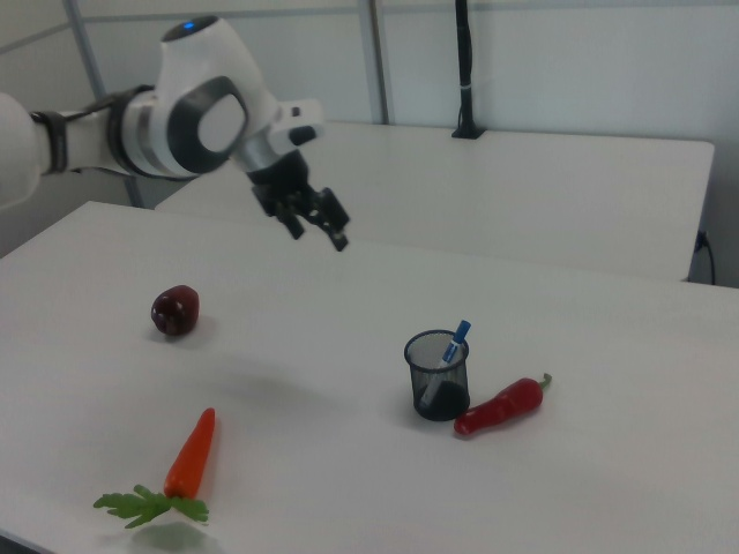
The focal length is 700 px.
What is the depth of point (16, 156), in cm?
57.7
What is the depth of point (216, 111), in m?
0.750
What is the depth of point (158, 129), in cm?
73.3
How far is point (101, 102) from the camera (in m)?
0.805
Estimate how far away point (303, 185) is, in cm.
90.5
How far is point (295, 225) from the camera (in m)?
1.018
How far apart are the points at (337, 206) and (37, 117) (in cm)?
36.3
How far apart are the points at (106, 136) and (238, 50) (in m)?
0.176
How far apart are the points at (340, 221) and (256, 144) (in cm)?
15.3
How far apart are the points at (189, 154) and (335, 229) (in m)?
0.237
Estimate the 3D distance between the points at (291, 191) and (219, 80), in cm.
18.0
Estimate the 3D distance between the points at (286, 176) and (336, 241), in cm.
12.2
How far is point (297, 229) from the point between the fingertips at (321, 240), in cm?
4.6
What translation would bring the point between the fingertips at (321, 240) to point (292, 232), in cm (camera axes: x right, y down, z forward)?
-4.3, -1.3, 1.5
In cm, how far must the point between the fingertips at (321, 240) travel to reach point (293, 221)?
5.2
